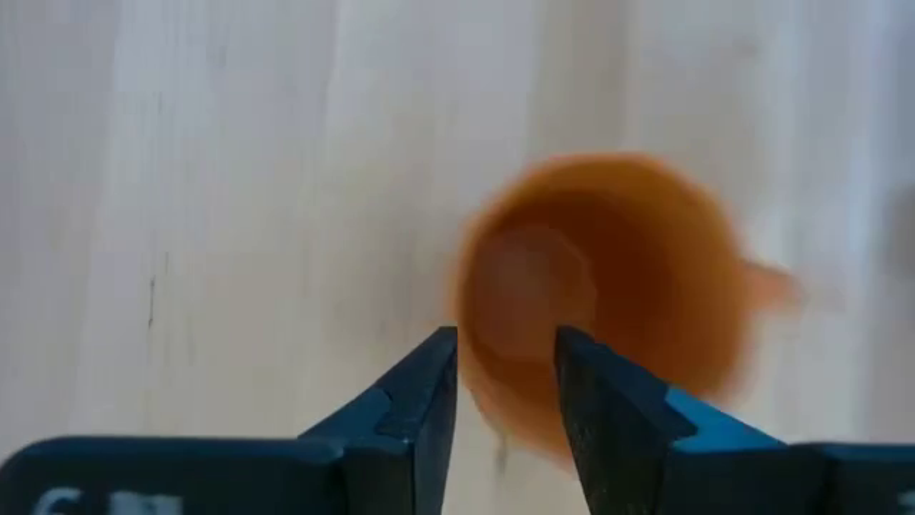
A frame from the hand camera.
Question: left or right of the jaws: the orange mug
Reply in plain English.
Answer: Horizontally, the orange mug is offset from the gripper to the right.

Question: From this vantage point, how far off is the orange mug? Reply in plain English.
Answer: From where the picture was taken, the orange mug is about 21.0 cm away.

